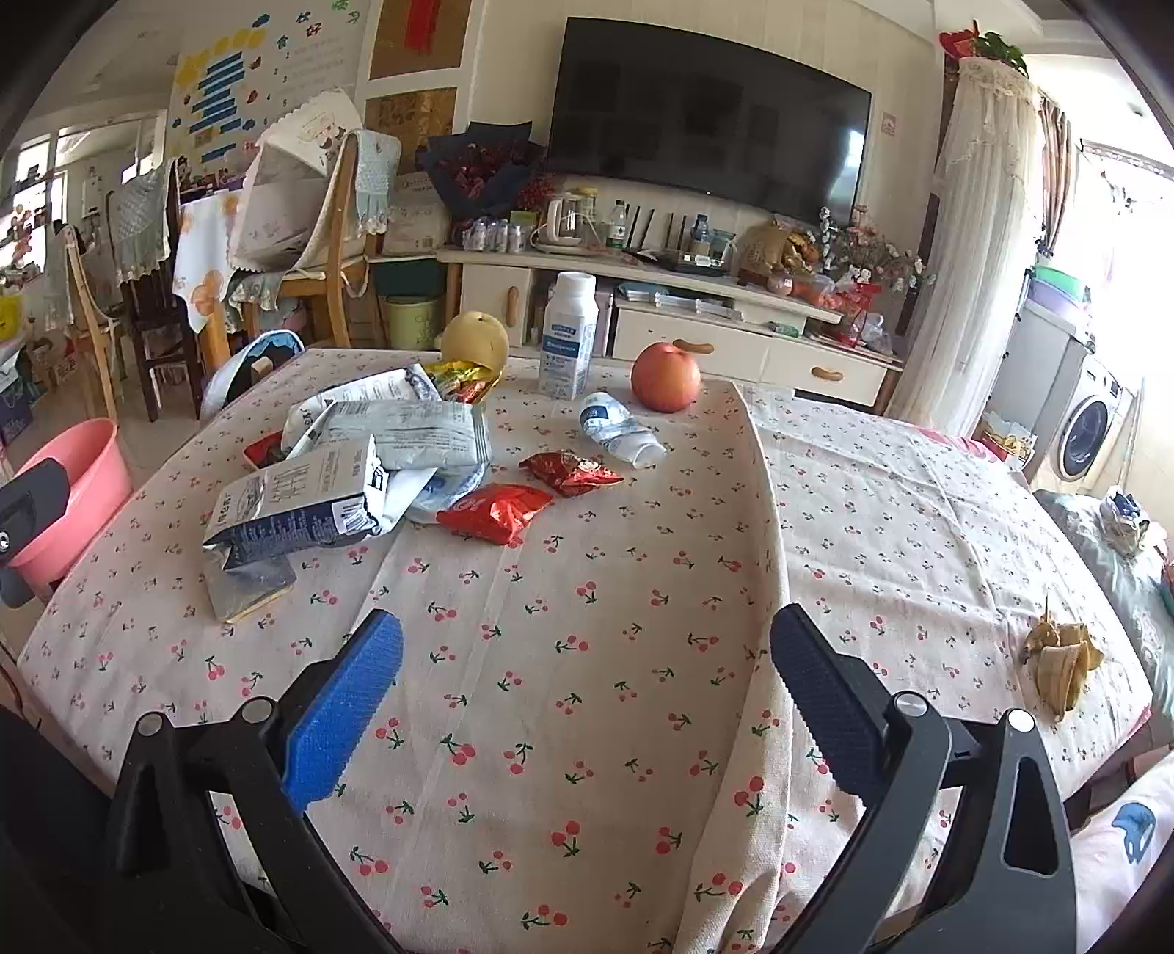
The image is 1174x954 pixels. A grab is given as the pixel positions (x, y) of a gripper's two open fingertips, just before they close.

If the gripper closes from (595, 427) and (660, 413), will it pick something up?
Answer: No

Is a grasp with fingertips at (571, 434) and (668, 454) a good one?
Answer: Yes

